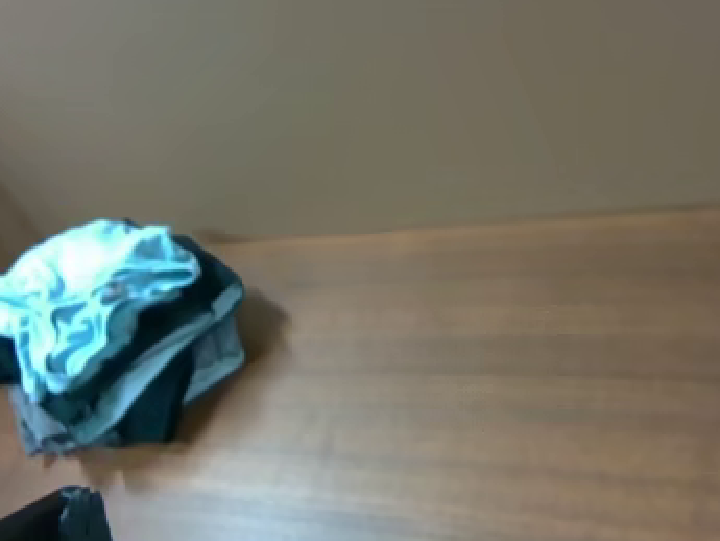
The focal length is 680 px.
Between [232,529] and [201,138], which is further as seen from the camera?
[201,138]

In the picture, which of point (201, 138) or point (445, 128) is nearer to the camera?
point (445, 128)

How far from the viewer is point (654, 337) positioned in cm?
59.6

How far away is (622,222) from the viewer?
2.362 feet

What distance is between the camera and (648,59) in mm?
592

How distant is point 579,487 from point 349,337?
12.20 inches

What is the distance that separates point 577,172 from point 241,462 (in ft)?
1.499

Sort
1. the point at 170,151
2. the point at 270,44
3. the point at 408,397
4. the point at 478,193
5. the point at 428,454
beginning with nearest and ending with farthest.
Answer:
the point at 428,454 < the point at 408,397 < the point at 270,44 < the point at 478,193 < the point at 170,151

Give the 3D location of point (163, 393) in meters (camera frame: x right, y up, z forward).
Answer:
(-0.201, -0.128, 0.721)

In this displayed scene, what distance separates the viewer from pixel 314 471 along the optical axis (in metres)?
0.636

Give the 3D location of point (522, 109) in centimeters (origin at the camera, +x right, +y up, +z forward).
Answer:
(16.6, 16.3, 67.5)

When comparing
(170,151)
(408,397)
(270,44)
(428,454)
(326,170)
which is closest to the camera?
(428,454)

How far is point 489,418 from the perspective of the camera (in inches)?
23.75

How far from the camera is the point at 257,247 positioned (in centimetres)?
95.7

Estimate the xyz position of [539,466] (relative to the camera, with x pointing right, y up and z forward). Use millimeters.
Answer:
(149, -163, 549)

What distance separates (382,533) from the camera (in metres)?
0.561

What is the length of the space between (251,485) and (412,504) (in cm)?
16.8

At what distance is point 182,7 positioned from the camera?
2.366 feet

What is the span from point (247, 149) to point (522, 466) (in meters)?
0.507

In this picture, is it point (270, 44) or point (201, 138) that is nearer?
point (270, 44)

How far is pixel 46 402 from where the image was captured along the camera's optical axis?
2.372ft

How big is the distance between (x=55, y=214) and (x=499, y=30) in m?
0.777

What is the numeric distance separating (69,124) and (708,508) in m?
0.857
